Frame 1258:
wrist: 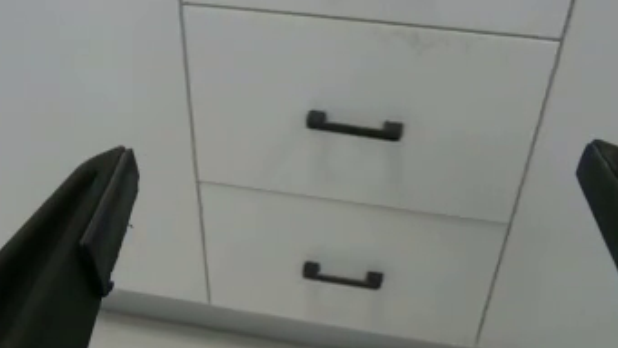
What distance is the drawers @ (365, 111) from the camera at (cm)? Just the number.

64.3

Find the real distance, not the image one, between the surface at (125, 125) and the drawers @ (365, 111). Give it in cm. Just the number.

28.4

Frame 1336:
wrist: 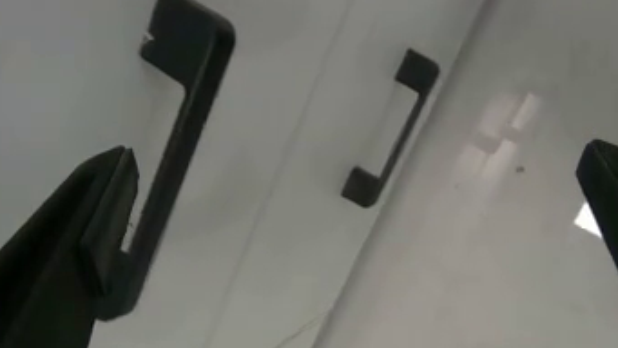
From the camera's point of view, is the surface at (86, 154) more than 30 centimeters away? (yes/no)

no

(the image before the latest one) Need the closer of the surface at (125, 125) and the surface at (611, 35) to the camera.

surface at (611, 35)

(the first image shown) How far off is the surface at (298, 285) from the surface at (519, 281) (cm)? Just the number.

28.4

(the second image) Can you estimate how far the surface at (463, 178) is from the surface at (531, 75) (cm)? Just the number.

11.4

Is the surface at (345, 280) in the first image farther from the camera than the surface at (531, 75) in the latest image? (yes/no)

yes

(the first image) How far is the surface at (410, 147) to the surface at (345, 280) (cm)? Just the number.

20.2

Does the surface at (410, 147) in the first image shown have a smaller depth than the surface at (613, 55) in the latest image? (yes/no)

no

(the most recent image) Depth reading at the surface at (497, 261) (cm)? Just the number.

57.2

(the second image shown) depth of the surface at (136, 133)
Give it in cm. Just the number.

18.4

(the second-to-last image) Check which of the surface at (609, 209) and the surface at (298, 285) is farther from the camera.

surface at (298, 285)

